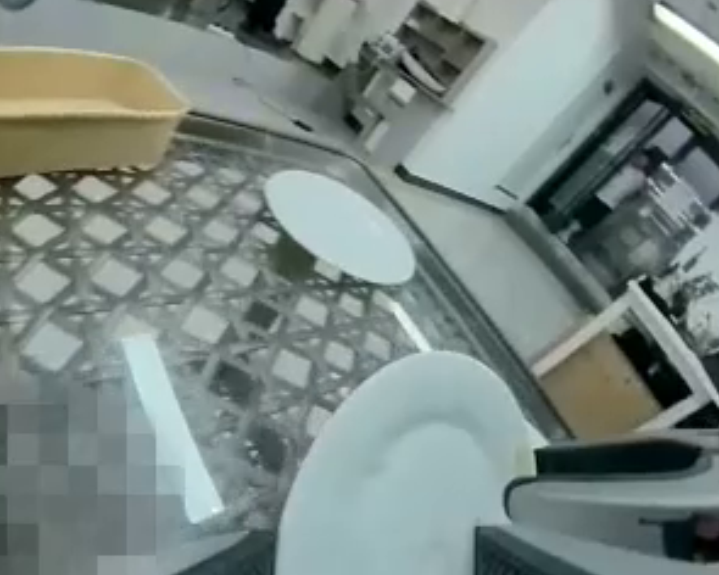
estimated depth of the spot at pixel 171,222: 24.8 cm
the spot at pixel 179,186 observed depth: 28.0 cm
camera range to the spot at pixel 690,286: 197.8 cm
